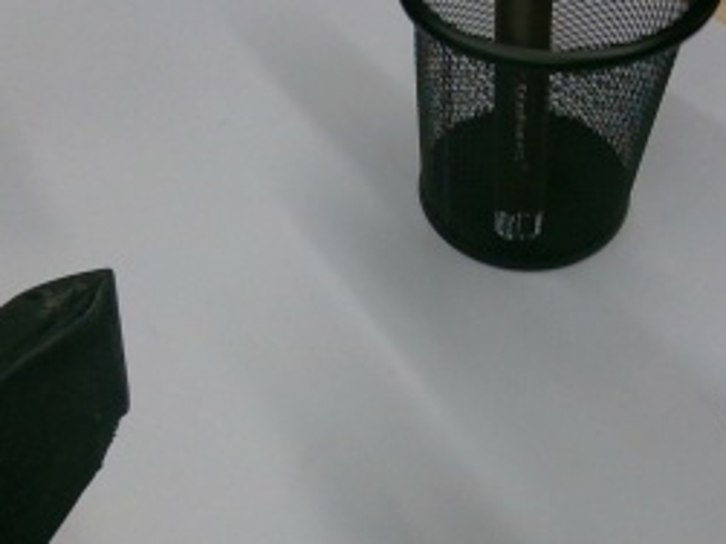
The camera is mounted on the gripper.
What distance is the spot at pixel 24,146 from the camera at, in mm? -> around 306 millimeters
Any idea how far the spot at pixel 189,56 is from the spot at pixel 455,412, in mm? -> around 237 millimeters
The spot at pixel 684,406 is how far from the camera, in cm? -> around 20 centimeters
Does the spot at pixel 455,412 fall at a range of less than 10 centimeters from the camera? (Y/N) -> N
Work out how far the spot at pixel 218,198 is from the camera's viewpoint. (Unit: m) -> around 0.27 meters
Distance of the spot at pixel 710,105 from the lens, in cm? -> around 27 centimeters
